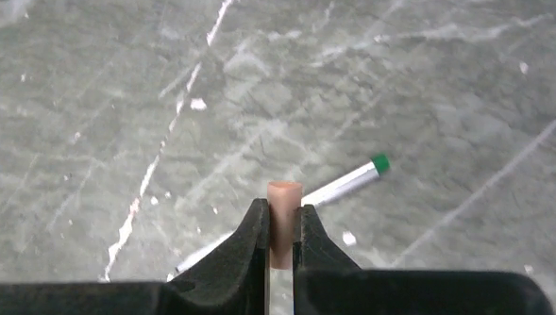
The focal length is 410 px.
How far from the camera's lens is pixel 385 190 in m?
0.220

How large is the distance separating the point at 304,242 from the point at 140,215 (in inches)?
6.34

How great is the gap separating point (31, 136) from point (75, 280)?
8.8 cm

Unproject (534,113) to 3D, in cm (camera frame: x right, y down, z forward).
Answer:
(13.7, -2.3, 20.9)

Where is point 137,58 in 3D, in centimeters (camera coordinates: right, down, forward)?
(-7.9, -5.6, 23.8)

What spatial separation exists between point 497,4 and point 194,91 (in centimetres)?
17.1

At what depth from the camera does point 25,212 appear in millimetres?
247

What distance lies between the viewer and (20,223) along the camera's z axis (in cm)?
24.8

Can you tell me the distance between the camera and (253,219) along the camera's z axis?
12.5 cm

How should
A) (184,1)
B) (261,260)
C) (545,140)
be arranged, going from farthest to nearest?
(184,1), (545,140), (261,260)

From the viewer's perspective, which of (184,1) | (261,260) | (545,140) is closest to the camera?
(261,260)

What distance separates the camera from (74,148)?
24.3 centimetres

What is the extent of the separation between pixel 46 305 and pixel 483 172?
221mm

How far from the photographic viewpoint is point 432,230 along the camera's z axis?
21.6cm

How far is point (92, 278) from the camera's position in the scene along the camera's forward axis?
242 mm

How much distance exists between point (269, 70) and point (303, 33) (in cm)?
2.7

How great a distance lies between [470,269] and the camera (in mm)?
214

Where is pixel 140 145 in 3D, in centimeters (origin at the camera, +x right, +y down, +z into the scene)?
(-7.8, -0.7, 23.8)

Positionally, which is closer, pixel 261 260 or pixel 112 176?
pixel 261 260

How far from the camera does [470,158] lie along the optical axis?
214 millimetres

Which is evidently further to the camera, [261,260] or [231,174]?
[231,174]

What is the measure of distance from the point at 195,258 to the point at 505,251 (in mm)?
169

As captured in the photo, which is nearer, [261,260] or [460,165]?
[261,260]
